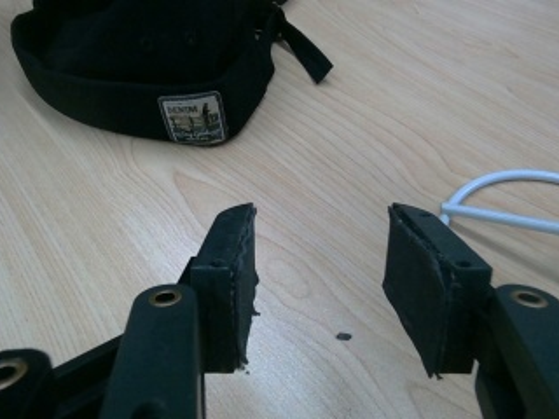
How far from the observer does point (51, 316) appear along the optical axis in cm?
15.9

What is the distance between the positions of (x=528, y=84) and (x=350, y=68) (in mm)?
133

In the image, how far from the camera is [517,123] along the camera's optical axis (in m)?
0.247

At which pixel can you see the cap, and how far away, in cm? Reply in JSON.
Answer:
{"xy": [138, 79], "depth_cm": 21.5}

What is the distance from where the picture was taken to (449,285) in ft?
0.234

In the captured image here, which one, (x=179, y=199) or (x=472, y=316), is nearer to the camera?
(x=472, y=316)

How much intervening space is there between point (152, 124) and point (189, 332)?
0.596 feet

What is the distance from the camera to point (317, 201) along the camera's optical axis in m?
0.200

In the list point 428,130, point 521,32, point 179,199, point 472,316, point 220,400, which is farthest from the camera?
point 521,32

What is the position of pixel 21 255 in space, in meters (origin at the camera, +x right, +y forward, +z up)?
(-0.119, 0.177, -0.021)

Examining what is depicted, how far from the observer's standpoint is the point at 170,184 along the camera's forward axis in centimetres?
20.6

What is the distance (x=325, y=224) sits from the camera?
0.191 m

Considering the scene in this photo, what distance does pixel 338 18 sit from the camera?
33.7 cm

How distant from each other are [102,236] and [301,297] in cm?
10.0

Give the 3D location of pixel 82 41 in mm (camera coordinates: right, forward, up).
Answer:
(-111, 217, 96)

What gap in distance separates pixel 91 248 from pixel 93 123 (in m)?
0.090

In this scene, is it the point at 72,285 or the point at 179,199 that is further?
the point at 179,199

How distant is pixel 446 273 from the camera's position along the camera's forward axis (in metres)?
0.073
